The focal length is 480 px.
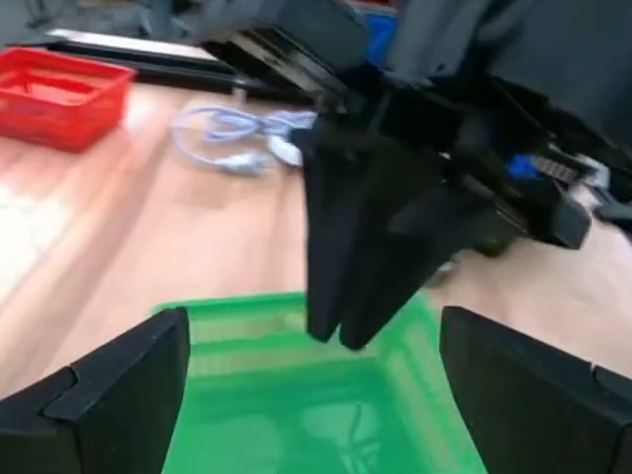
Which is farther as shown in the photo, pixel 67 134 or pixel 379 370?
pixel 67 134

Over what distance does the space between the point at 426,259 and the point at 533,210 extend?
0.176 feet

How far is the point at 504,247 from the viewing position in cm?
42.1

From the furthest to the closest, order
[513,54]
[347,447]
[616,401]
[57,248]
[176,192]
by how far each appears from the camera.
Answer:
[176,192]
[57,248]
[347,447]
[513,54]
[616,401]

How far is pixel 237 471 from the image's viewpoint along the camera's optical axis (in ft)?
0.78

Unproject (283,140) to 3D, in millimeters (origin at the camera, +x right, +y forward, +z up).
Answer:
(-36, 510, 102)

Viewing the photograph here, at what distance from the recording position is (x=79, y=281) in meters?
0.33

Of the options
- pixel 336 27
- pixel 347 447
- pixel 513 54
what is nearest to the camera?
pixel 336 27

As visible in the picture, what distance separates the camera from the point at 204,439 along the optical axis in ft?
0.82

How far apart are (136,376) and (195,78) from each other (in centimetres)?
62.3

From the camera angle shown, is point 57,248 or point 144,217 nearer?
point 57,248

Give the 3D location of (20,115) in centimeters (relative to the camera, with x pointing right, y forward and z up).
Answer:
(-28.8, 44.5, 11.9)

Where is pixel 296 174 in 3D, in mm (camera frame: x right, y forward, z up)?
(-21, 493, 63)

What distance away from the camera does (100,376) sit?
0.07 metres

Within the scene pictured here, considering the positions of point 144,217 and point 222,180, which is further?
point 222,180

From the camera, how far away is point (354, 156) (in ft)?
0.55

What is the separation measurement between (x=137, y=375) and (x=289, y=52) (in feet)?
0.34

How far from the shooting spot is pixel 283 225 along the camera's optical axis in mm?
418

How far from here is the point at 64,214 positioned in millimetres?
385

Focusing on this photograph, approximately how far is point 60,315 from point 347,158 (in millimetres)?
232

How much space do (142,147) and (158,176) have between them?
0.208ft

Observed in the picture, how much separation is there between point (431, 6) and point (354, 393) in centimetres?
21.0

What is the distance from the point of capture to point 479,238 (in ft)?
0.62
